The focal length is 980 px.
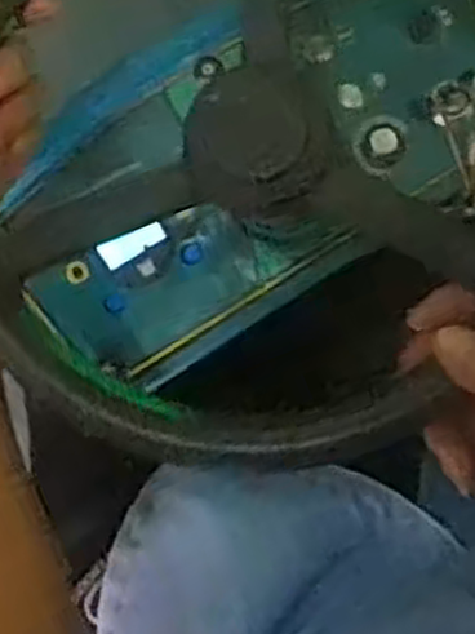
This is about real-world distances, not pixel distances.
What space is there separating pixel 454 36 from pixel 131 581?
15.22 inches

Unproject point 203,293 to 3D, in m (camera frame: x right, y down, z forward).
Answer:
(-0.021, -0.015, 0.605)

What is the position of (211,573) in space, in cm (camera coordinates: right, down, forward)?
(-1.4, 14.6, 60.2)

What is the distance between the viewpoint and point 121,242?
0.62 metres

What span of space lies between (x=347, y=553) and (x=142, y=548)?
0.425 feet

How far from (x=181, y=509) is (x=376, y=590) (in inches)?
5.15

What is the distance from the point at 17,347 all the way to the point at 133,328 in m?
0.16

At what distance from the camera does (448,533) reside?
546 mm

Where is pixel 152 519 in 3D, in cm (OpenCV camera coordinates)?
(-5.0, 12.1, 62.9)

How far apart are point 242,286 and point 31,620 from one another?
0.748 feet

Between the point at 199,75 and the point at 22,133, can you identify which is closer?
the point at 22,133

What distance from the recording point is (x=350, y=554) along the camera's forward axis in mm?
574

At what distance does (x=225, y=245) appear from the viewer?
1.968 ft

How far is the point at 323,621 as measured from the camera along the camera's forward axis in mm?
566

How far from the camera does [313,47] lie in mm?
604

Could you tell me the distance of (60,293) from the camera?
0.61 m

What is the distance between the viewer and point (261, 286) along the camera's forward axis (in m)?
0.60

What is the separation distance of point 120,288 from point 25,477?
17.2 cm

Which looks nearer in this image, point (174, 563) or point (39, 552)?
point (39, 552)

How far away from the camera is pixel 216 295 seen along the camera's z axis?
60.4 centimetres
